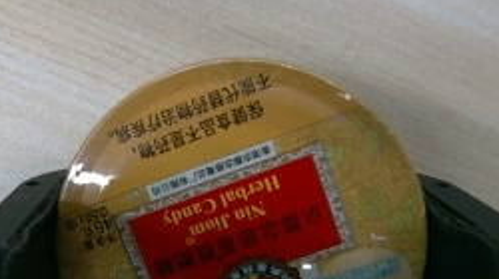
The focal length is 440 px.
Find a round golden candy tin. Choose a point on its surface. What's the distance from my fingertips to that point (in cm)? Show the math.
Where the fingertips would meet: at (227, 194), depth ≈ 11.2 cm
Round golden candy tin: at (242, 232), depth ≈ 8.4 cm
Ahead = object depth − fingertip depth = 8.4 − 11.2 = -2.8 cm
Right of the fingertips ≈ 0.1 cm
Down from the fingertips ≈ 0.6 cm
Total distance = √(ahead² + right² + down²) = √((-2.8)² + 0.1² + 0.6²) = 2.9 cm
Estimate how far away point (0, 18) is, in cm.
10.1
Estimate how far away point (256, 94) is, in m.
0.069
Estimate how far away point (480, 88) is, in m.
0.099
